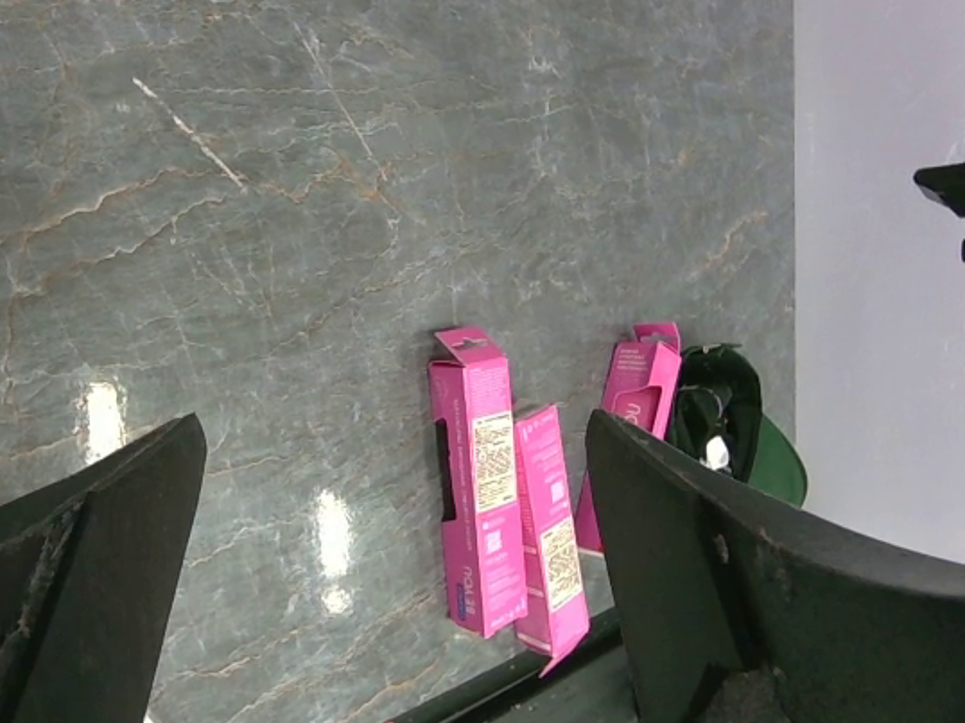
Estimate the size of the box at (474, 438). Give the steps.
Actual size ≈ 18.0 cm
Opposite edges: (465, 327), (490, 636)
Size in pixels = √((490 − 465)² + (636 − 327)²) = 310 px
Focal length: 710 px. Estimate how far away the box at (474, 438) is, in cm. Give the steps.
Distance from the camera = focal length × actual size / size in pixels = 710 × 18.0 / 310 = 41.2 cm
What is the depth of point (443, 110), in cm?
42.1
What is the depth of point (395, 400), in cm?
39.7
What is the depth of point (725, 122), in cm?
67.4
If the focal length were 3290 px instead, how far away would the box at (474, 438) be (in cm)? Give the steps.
Distance from the camera = focal length × actual size / size in pixels = 3290 × 18.0 / 310 = 191.0 cm
